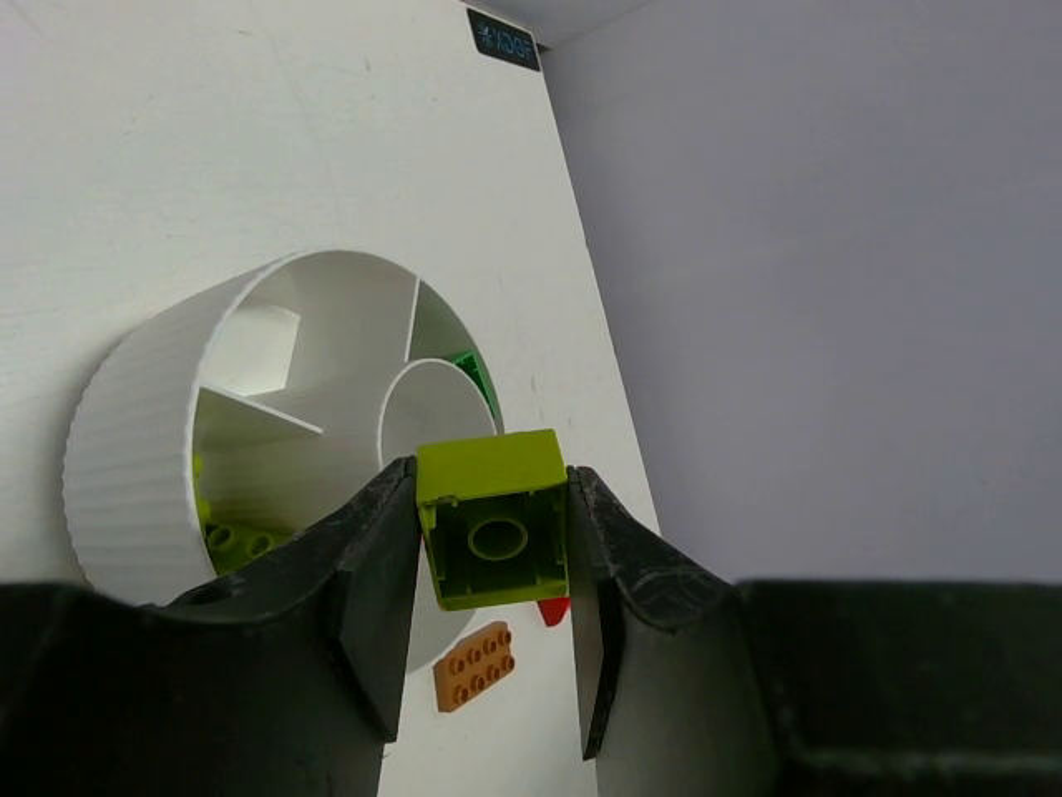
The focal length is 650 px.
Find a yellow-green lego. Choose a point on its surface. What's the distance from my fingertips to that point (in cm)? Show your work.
Where the fingertips would meet: pixel (495, 478), depth ≈ 14.9 cm
Yellow-green lego: pixel (492, 493), depth ≈ 13.2 cm
Forward = object depth - fingertip depth = 13.2 - 14.9 = -1.7 cm
Right of the fingertips ≈ 0.0 cm
Down from the fingertips ≈ 0.1 cm
Total distance = sqrt(forward^2 + right^2 + down^2) = sqrt((-1.7)^2 + 0.0^2 + 0.1^2) = 1.7 cm
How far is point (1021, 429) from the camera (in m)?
0.54
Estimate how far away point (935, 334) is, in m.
0.55
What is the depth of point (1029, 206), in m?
0.50
